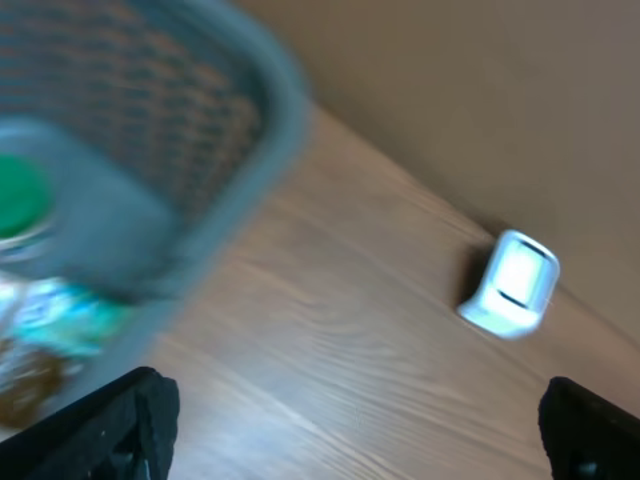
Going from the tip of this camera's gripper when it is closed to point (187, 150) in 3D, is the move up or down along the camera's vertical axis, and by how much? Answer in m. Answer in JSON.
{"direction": "up", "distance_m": 0.112}

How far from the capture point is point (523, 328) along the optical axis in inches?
22.35

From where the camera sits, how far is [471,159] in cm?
59.0

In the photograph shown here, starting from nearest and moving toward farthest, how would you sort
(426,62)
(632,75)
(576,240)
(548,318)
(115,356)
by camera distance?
1. (115,356)
2. (632,75)
3. (426,62)
4. (576,240)
5. (548,318)

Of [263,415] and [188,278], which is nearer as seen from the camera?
[188,278]

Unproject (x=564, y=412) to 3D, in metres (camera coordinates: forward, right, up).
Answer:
(0.082, 0.049, -0.035)

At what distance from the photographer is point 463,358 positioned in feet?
1.887

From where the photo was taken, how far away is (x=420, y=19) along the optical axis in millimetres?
483

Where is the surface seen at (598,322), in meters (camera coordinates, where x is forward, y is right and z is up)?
(0.690, 0.470, -0.139)

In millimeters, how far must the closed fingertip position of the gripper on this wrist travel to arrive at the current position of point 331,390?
429

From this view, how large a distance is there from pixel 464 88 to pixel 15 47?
44.7 centimetres

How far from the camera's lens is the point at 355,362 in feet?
1.714

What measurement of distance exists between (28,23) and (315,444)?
1.501 ft

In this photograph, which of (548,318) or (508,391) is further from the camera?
(548,318)

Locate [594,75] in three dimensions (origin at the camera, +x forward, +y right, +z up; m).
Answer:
(0.429, 0.287, 0.173)

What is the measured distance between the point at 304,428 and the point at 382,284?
0.203 metres

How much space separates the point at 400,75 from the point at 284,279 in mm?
299

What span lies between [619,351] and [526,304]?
0.915ft

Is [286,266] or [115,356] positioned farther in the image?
[286,266]

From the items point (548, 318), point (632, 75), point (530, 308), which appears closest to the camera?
point (632, 75)

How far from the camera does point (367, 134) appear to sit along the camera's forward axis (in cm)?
65.0

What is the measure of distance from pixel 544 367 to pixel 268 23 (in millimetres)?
633

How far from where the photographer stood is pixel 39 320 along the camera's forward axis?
37.8 centimetres

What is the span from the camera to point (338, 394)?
0.501 meters

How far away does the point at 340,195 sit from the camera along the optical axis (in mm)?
600

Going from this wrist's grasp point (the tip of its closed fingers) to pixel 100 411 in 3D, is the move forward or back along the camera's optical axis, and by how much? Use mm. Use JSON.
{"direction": "back", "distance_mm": 19}

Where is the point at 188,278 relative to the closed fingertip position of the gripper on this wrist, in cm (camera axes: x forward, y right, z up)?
(11.5, -6.9, 1.6)
